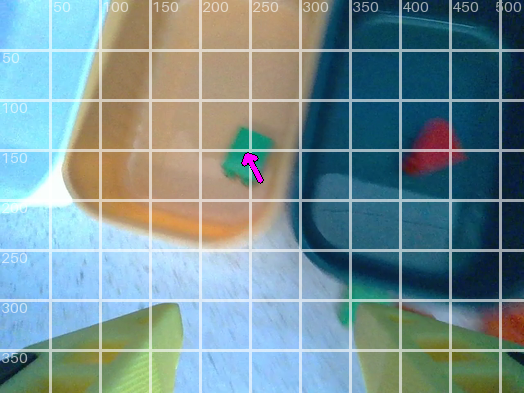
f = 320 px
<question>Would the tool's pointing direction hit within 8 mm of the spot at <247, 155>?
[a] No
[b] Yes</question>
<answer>a</answer>
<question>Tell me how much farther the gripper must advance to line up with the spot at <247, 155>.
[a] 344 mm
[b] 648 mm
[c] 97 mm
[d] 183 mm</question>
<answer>d</answer>
